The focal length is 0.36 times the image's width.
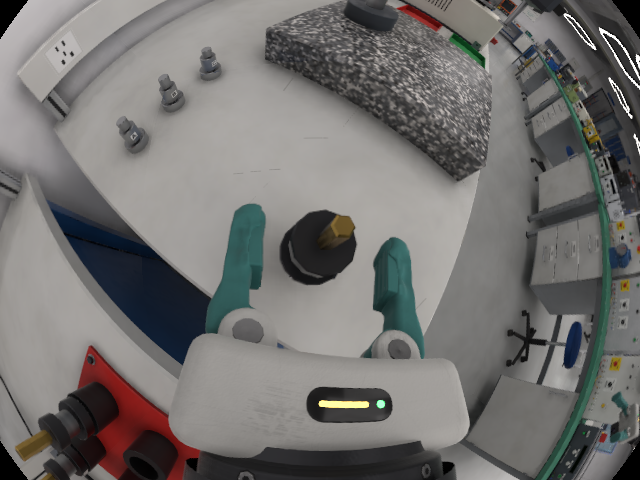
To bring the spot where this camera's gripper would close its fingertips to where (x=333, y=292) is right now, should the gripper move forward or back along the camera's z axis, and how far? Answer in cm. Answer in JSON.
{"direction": "forward", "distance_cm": 9.4}

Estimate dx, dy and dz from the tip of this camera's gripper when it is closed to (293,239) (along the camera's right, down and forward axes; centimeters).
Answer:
(-1.5, 0.1, -0.8)

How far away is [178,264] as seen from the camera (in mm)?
192

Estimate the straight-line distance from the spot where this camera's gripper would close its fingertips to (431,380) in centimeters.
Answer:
9.0

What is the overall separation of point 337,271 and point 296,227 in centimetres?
3.1

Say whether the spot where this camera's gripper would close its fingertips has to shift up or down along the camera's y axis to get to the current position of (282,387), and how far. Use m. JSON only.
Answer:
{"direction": "down", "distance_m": 0.031}

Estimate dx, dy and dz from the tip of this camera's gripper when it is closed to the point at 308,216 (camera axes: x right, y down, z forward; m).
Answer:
(-0.008, -0.011, -0.005)

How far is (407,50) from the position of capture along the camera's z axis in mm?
244

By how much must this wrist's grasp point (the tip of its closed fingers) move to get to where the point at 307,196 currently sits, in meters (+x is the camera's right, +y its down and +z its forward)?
(-0.015, -0.043, 0.107)

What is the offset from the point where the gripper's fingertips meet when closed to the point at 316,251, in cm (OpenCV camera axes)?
(-0.4, 0.7, -0.7)

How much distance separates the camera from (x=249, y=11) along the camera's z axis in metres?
0.287

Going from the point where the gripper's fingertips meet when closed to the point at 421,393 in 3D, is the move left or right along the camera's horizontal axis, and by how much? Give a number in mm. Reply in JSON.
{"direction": "right", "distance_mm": 23}

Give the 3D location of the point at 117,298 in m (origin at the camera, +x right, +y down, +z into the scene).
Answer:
(-0.376, 0.109, 0.295)

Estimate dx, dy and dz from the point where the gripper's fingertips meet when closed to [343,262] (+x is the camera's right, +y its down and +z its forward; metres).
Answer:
(0.010, 0.013, -0.006)

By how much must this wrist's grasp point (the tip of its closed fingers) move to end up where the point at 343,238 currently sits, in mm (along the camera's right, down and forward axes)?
(7, 1, -37)

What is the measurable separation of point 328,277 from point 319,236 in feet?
0.176

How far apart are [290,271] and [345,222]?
76 mm

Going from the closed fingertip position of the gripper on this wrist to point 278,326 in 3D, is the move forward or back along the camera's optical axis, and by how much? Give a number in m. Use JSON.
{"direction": "forward", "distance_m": 0.078}

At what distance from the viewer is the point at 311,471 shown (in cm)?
2.3

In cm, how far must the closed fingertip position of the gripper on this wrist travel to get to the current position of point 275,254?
10.2
